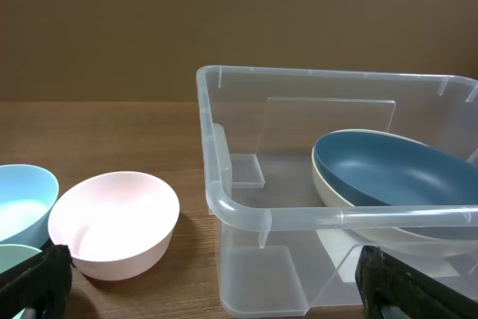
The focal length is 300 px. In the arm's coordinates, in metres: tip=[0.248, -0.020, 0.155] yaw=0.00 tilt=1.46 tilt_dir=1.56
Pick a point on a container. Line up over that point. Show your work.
Container: pixel (291, 244)
Going straight down, the gripper lands: below the picture
Error right in the picture ~ 0.053 m
Error up in the picture ~ 0.066 m
Picture right, in the arm's axes = (cos(yaw), sin(yaw)) = (cos(0.00), sin(0.00)) = (1.000, 0.000)
Picture up, in the arm's axes = (-sin(yaw), cos(yaw)) = (0.000, 1.000)
Move = error right * picture right + error up * picture up = 0.053 * (1.000, 0.000) + 0.066 * (0.000, 1.000) = (0.053, 0.066) m
New position = tip + move = (0.248, -0.020) + (0.053, 0.066) = (0.301, 0.046) m
Distance to move = sqrt(0.053**2 + 0.066**2) = 0.085 m
Lined up already (within 0.02 m)? 0.085 >= 0.02, so no
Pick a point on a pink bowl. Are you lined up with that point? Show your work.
Pink bowl: pixel (114, 214)
Going straight down, the gripper lands: below the picture
Error right in the picture ~ -0.102 m
Error up in the picture ~ 0.180 m
Picture right, in the arm's axes = (cos(yaw), sin(yaw)) = (cos(0.00), sin(0.00)) = (1.000, 0.000)
Picture up, in the arm's axes = (-sin(yaw), cos(yaw)) = (0.000, 1.000)
Move = error right * picture right + error up * picture up = -0.102 * (1.000, 0.000) + 0.180 * (0.000, 1.000) = (-0.102, 0.180) m
New position = tip + move = (0.248, -0.020) + (-0.102, 0.180) = (0.146, 0.160) m
Distance to move = sqrt((-0.102)**2 + 0.180**2) = 0.207 m
Lined up (within 0.02 m)? 0.207 >= 0.02, so no
